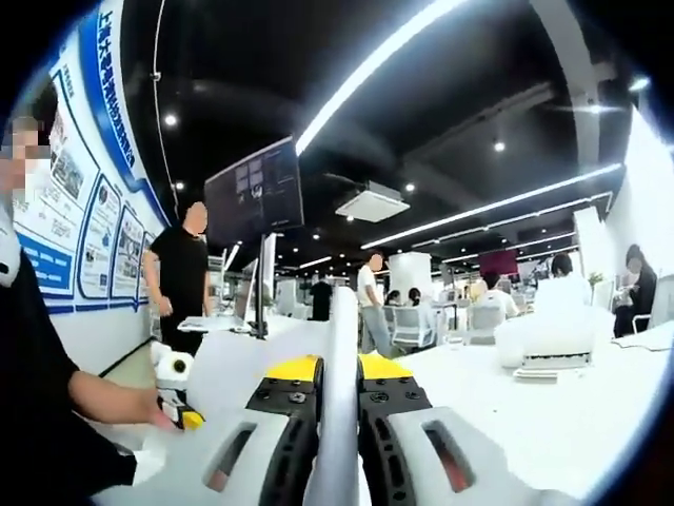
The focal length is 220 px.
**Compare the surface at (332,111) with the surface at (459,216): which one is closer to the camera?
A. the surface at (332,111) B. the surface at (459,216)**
A

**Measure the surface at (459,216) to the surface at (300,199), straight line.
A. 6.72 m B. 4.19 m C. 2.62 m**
B

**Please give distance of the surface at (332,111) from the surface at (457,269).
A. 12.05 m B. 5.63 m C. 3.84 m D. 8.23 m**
B

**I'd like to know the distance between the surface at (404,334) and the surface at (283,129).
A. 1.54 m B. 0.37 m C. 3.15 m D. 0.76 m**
C

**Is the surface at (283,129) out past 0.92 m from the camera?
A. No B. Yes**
B

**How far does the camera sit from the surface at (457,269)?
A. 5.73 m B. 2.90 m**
A

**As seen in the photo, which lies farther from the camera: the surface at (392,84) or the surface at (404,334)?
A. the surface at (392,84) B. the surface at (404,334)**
B

